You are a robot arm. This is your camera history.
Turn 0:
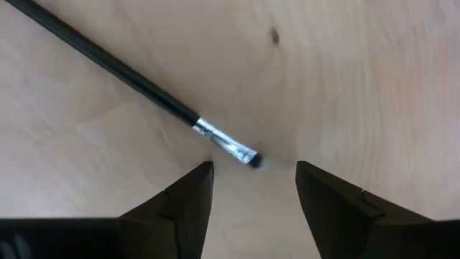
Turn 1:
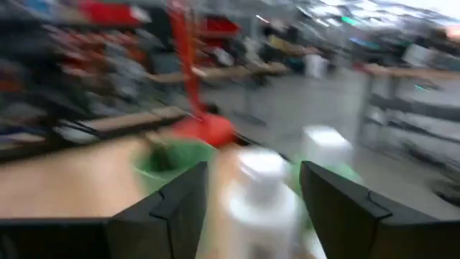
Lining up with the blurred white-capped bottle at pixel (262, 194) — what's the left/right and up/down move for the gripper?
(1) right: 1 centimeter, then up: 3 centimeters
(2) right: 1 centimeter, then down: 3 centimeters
2
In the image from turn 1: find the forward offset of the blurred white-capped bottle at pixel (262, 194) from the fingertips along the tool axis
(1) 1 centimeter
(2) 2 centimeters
2
